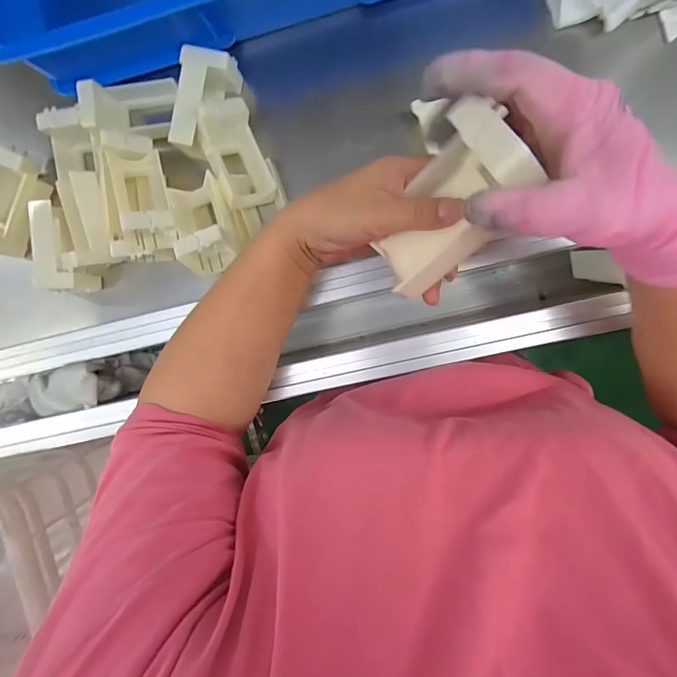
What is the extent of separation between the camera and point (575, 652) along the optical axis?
0.158 meters

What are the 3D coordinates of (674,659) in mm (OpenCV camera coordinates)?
(122, 116, 147)

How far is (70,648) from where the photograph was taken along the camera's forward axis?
0.549 ft

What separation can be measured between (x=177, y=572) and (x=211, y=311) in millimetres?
154

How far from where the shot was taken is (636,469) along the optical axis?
20.4cm

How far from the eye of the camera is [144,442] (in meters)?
0.266

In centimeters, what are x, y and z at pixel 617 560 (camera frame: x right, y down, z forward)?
(12.0, 9.5, 17.4)

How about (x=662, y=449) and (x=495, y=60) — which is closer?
(x=495, y=60)

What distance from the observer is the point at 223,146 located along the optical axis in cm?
44.2

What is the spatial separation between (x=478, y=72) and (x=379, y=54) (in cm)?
37.9

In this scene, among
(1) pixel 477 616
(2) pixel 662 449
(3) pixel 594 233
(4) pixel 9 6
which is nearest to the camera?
(1) pixel 477 616

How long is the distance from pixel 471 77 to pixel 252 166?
0.315 metres

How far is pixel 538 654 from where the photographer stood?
0.160 m

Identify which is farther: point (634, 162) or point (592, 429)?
point (592, 429)

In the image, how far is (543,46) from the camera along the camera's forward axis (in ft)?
1.528

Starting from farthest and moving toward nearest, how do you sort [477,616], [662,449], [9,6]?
[9,6], [662,449], [477,616]

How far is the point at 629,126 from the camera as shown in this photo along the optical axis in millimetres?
184

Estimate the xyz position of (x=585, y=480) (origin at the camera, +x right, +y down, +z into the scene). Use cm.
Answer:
(12.3, 7.1, 20.2)

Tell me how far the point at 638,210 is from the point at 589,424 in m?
0.122

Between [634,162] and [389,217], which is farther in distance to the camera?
[389,217]

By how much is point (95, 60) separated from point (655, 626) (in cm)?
65.6

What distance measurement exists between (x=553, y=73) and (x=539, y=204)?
55 mm

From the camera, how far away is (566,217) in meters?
0.192
